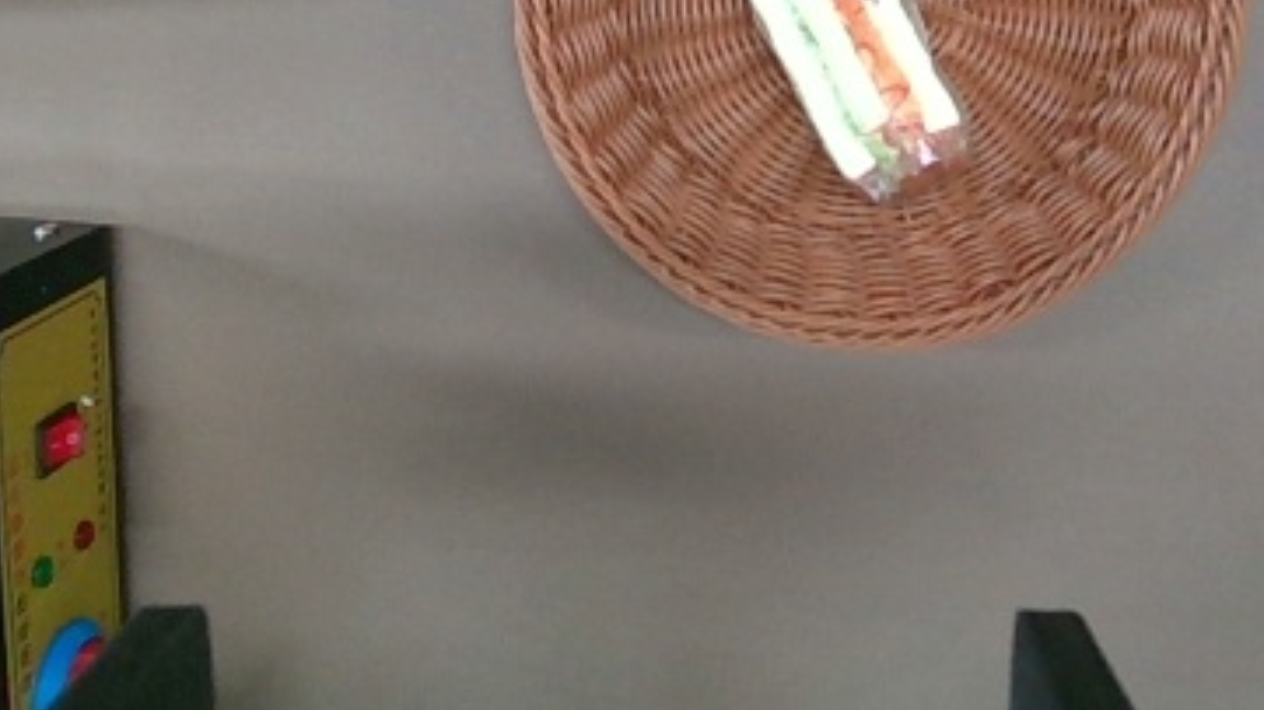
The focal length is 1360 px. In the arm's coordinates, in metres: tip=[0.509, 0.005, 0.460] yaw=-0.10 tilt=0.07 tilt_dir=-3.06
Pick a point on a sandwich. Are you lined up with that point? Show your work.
Sandwich: at (835, 22)
Spot straight below the gripper: (763, 133)
Error right in the image ≈ 0.031 m
Error up in the image ≈ 0.053 m
Image right, in the arm's axes = (cos(yaw), sin(yaw)) = (cos(-0.10), sin(-0.10)) = (0.995, -0.100)
Image up, in the arm's axes = (-sin(yaw), cos(yaw)) = (0.100, 0.995)
Move = error right × image right + error up × image up = 0.031 × (0.995, -0.100) + 0.053 × (0.100, 0.995) = (0.036, 0.050) m
New position = tip + move = (0.509, 0.005) + (0.036, 0.050) = (0.545, 0.055) m
Distance to move = √(0.036² + 0.050²) = 0.062 m
Lined up (within 0.02 m)? 0.062 ≥ 0.02, so no
